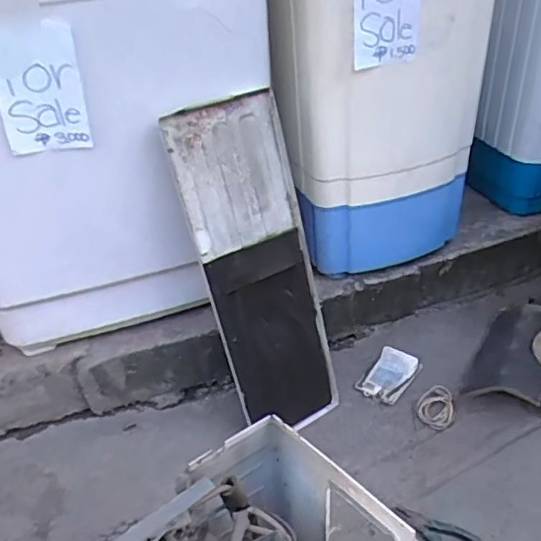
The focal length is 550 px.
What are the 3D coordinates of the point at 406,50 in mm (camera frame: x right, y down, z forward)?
(276, -446, 1107)

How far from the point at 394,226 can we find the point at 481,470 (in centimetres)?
57.9

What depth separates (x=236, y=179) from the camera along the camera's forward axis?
112.0cm

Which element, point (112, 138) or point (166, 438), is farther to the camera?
point (166, 438)

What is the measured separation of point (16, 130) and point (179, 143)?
0.285 m

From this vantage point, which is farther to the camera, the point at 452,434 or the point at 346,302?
the point at 346,302

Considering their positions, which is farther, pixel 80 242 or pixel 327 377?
pixel 327 377

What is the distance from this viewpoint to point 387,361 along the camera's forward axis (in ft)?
4.583

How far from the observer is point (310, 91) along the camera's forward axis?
1289mm

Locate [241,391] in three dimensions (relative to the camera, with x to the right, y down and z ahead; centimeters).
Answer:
(-6.5, 27.1, 122.2)

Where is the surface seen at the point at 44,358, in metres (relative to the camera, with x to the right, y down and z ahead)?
(-0.531, 0.207, 1.286)

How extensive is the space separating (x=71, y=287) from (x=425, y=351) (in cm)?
87.2

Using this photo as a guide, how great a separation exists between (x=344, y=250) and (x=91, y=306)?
61.1 centimetres

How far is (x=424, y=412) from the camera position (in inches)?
50.62

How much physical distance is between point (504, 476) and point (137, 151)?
0.990 meters

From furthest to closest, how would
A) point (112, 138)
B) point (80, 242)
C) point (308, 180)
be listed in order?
point (308, 180), point (80, 242), point (112, 138)

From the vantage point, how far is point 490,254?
1.513 meters

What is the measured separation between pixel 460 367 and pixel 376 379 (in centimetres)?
20.7

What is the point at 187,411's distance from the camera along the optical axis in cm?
137.3

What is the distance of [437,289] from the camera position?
1499mm

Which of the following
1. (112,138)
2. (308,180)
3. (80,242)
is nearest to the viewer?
(112,138)

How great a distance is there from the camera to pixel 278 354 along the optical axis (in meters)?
1.257

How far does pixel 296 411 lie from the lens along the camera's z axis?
1.300 metres
